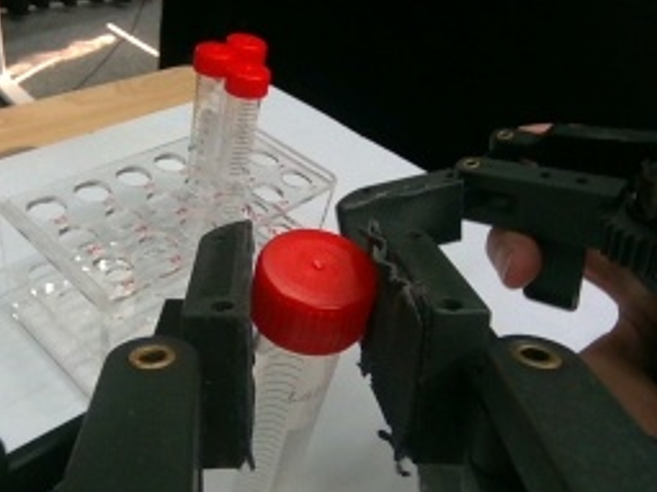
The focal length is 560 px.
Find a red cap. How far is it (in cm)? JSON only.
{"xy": [315, 276], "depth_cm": 8.3}
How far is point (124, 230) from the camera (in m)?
0.25
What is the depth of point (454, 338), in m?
0.07
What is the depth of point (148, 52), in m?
2.05
